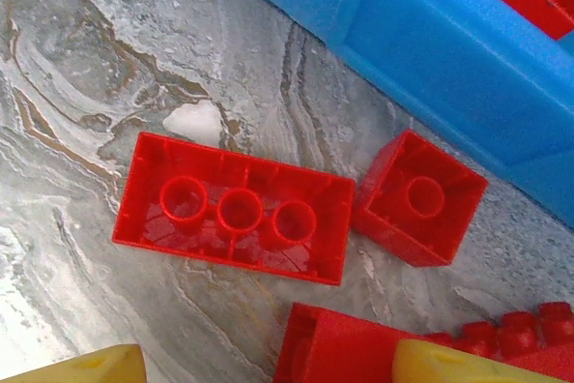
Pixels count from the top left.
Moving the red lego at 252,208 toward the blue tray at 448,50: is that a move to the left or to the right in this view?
right

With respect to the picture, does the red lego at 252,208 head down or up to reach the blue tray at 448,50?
up

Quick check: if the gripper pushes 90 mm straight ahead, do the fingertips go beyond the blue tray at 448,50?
yes

